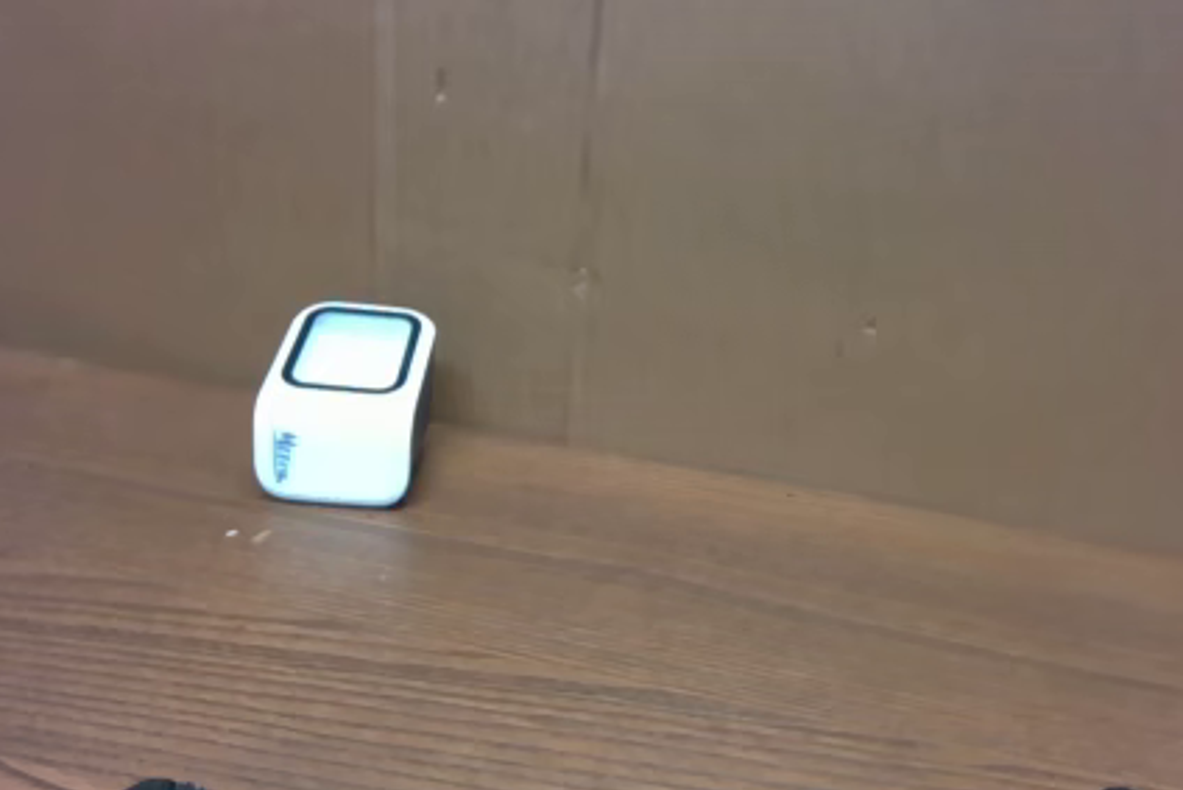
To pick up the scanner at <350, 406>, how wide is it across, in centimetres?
9.2 cm
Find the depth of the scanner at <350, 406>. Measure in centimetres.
51.8 cm
